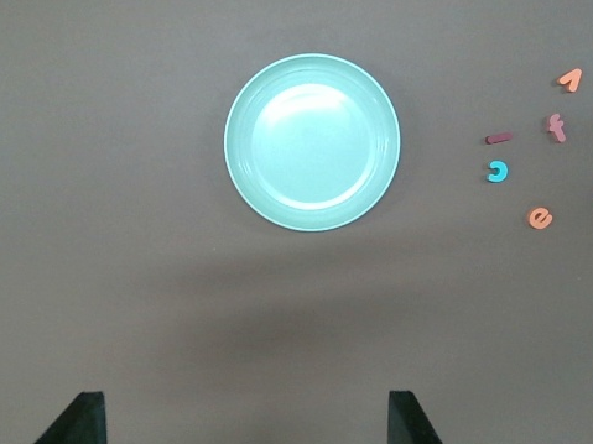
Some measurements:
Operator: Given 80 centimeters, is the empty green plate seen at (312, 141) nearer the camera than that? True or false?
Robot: true
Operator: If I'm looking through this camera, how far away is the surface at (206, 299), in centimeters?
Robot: about 59.0 centimeters
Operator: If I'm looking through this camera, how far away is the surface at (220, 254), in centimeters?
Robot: about 58.2 centimeters
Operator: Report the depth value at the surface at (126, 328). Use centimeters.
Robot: about 59.4 centimeters
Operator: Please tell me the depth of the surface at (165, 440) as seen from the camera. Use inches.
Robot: about 24.4 inches
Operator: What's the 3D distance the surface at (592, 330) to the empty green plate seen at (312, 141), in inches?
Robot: about 16.6 inches
